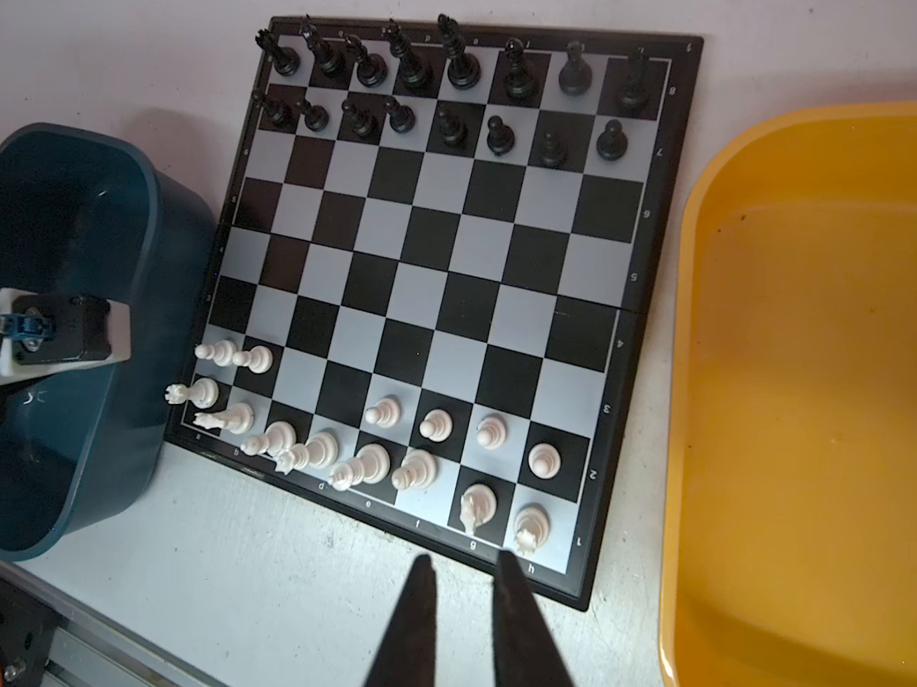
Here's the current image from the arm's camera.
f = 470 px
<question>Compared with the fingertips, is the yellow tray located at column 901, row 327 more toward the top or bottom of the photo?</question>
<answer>Top</answer>
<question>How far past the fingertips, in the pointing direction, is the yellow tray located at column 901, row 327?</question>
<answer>130 mm</answer>
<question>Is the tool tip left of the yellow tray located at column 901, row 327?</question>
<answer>Yes</answer>
